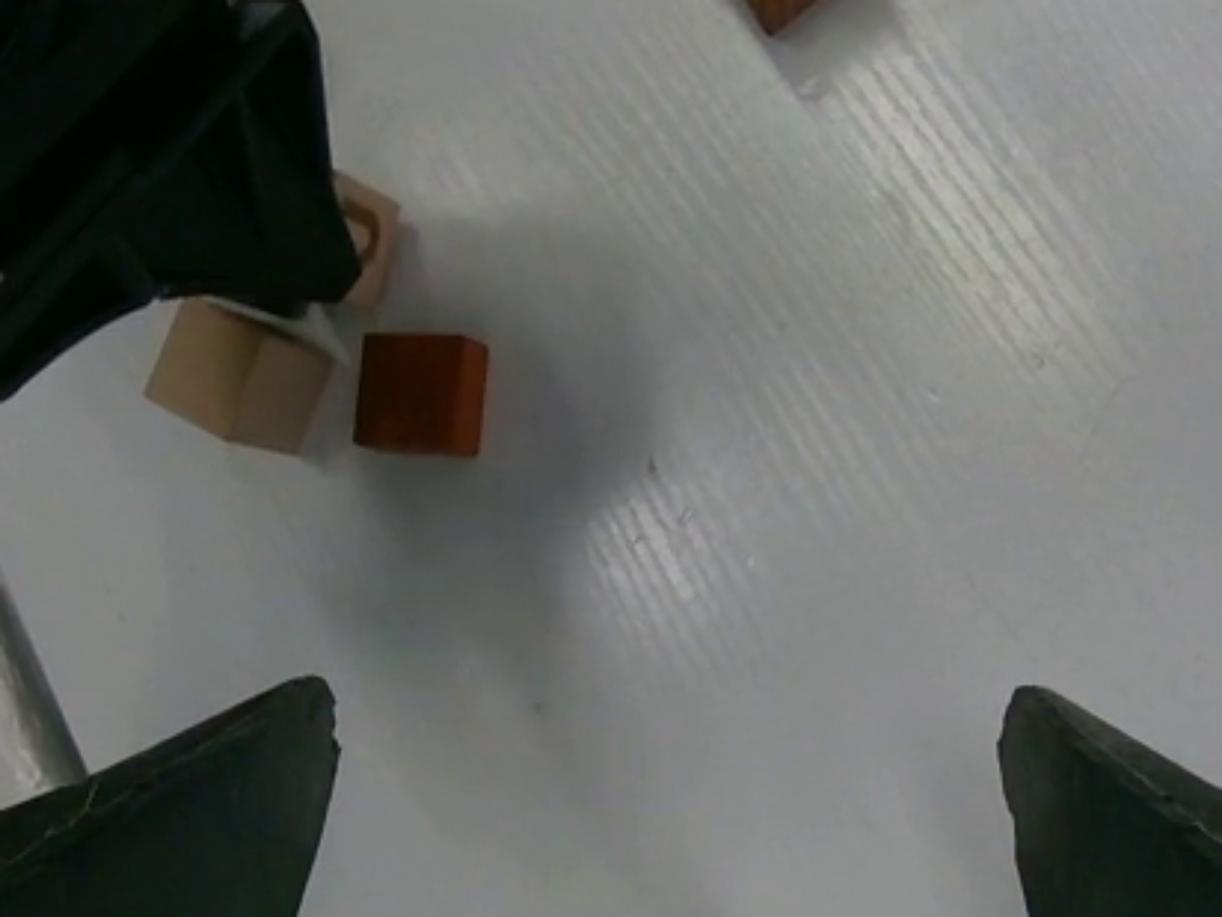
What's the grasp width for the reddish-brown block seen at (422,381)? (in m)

0.031 m

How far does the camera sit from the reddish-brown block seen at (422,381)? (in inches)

11.7 in

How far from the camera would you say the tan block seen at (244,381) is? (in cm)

29.5 cm

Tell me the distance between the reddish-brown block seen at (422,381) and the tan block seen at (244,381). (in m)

0.045 m

